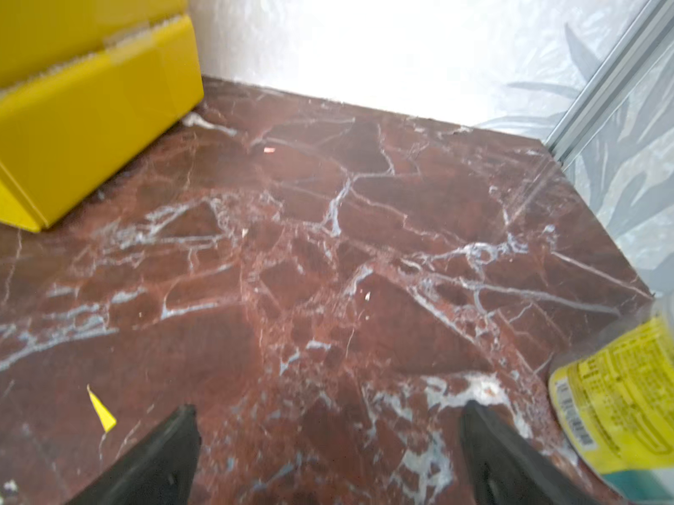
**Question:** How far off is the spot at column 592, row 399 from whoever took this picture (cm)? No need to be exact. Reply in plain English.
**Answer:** The camera depth at the spot at column 592, row 399 is 15 centimeters.

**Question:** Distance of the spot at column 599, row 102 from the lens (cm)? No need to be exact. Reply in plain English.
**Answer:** From where the picture was taken, the spot at column 599, row 102 is about 38 centimeters away.

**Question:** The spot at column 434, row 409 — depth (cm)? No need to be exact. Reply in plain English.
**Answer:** In camera coordinates, the spot at column 434, row 409 has a depth of 16 centimeters.

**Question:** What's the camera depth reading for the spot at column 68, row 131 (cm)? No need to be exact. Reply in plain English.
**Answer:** The spot at column 68, row 131 is at a depth of 17 centimeters.

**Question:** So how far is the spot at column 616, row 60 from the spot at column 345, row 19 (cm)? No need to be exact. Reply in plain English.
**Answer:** Going straight from the spot at column 616, row 60 to the spot at column 345, row 19 covers 33 centimeters.

